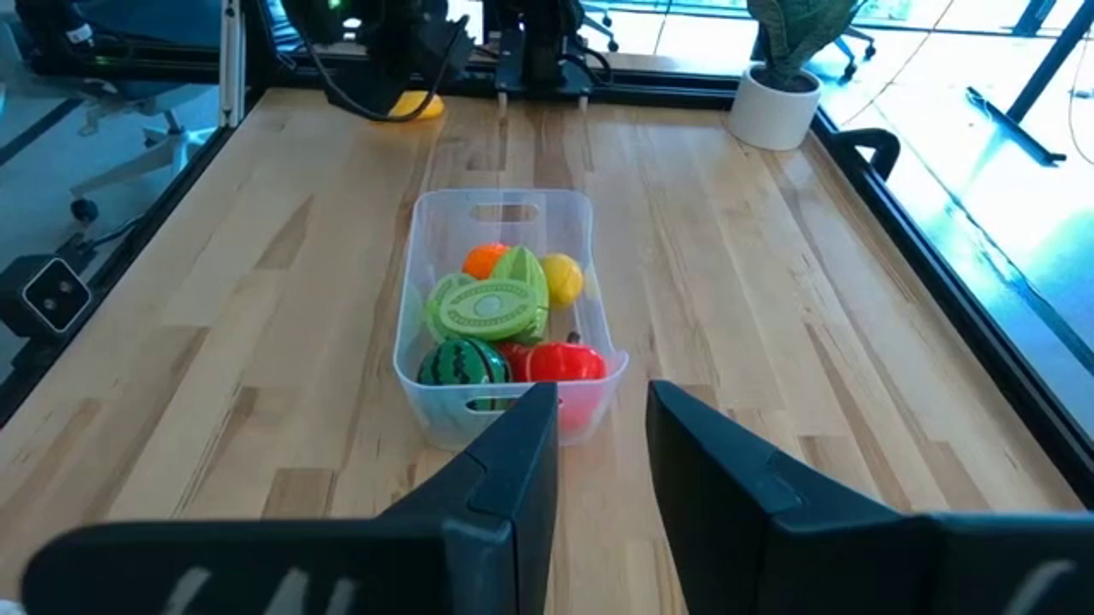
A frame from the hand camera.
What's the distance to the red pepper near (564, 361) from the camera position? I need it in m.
0.351 m
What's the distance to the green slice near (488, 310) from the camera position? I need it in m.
0.379 m
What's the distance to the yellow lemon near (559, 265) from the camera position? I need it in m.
0.405 m
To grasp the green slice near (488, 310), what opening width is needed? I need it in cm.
6.7 cm
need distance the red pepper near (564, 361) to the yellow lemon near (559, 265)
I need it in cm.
8.4 cm
